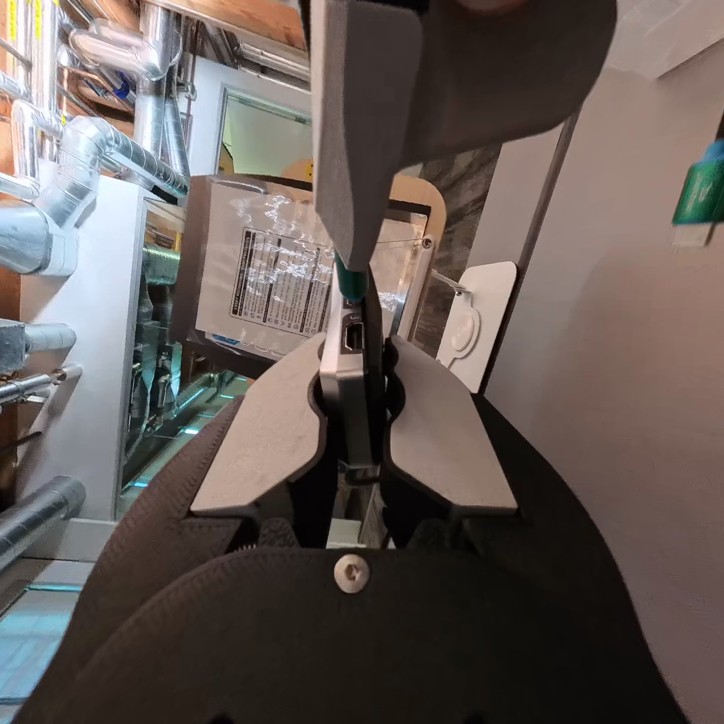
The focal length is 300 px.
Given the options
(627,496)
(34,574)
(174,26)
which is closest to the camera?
(627,496)

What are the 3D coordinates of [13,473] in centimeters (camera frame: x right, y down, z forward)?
(-299.6, 95.6, 261.4)

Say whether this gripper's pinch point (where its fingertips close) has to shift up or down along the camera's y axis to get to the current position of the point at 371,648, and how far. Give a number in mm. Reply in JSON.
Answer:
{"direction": "down", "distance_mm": 49}

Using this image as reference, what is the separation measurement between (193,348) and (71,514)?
346.0 cm

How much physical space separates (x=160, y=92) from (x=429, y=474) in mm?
3982

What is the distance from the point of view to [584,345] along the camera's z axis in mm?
292

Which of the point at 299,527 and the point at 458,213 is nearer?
the point at 299,527

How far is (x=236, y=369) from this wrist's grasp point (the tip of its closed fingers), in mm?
378

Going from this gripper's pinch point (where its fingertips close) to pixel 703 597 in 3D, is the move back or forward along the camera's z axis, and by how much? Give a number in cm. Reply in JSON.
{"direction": "forward", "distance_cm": 3.5}

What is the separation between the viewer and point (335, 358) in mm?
87

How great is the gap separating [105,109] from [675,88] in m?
4.620

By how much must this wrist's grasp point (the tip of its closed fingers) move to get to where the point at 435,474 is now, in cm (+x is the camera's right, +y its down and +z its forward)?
(1.7, 3.5, -7.4)

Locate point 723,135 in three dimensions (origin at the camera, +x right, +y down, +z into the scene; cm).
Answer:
(17.7, -11.1, 14.9)

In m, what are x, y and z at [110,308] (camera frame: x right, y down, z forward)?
(-2.023, -0.429, 2.442)

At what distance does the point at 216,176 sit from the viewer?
0.415 metres

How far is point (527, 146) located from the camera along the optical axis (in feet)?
1.473

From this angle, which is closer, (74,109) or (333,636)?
(333,636)

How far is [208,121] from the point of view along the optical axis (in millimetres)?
3323

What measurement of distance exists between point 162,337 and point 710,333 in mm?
4761

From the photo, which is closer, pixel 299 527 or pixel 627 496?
pixel 299 527

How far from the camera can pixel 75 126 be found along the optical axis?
78.32 inches

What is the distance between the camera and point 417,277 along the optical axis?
1.233 feet

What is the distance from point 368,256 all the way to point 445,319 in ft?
7.639

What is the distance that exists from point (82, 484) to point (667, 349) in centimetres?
385.3

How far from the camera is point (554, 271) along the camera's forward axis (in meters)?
0.347

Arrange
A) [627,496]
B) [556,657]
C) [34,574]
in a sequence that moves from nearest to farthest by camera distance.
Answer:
[556,657]
[627,496]
[34,574]

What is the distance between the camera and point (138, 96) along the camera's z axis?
8.634 feet
